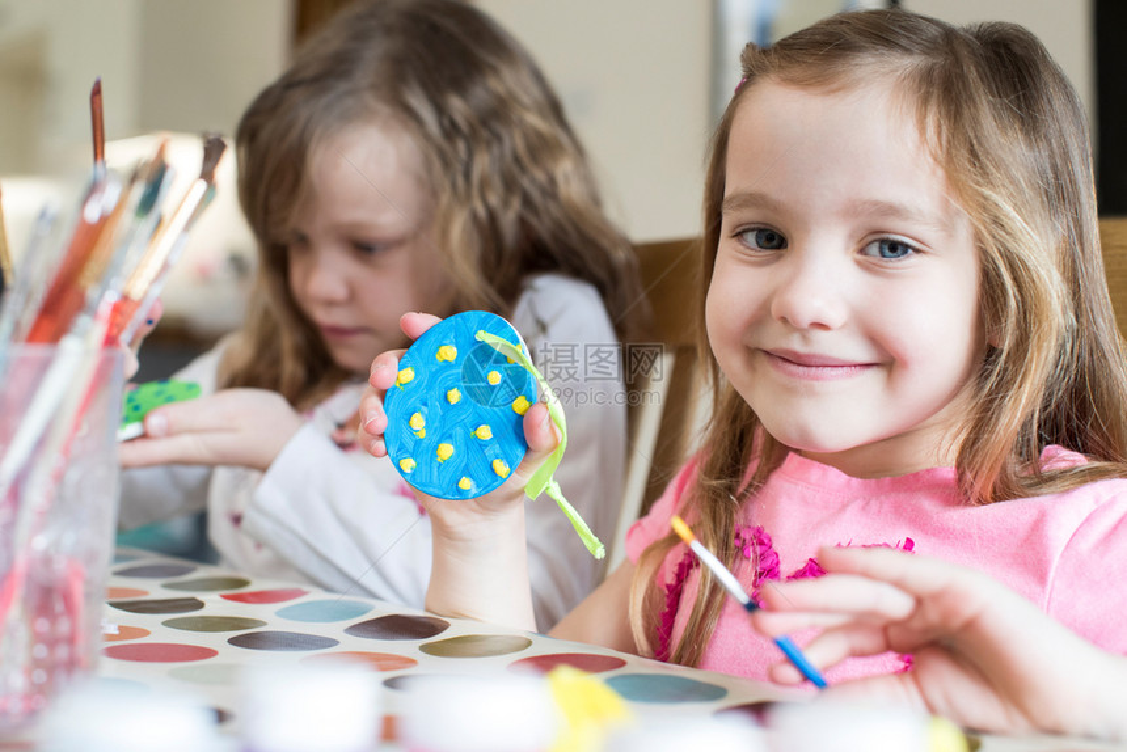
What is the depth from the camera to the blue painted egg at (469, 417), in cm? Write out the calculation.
Opposite edges: (462, 312), (462, 500)
True size across the view ≈ 10.5 cm
Size in pixels = 500 - 312 = 188 px
Focal length ≈ 1010 px
Depth = focal length · true size / size in pixels = 1010 · 10.5 / 188 = 56.4 cm
